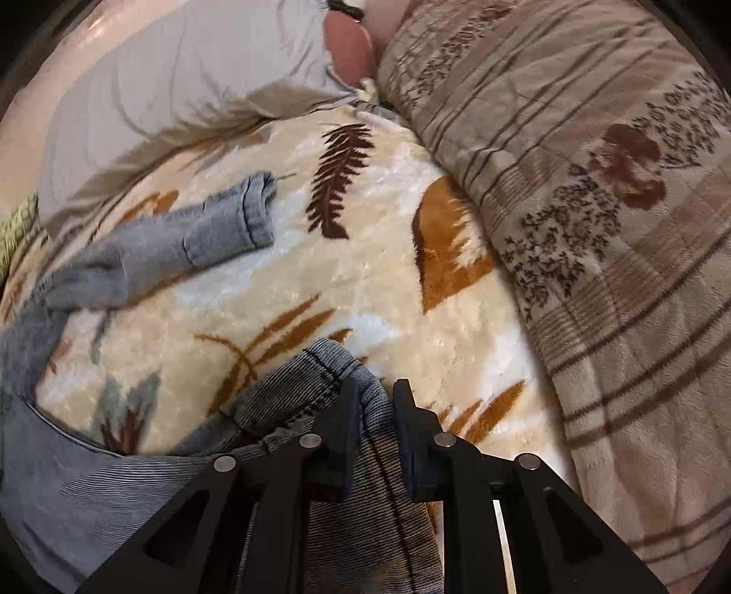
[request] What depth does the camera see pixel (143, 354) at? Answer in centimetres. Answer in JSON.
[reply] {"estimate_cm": 15.3}
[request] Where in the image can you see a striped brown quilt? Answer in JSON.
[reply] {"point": [594, 205]}
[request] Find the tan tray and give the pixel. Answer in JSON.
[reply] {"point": null}
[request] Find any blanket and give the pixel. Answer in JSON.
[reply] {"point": [365, 255]}
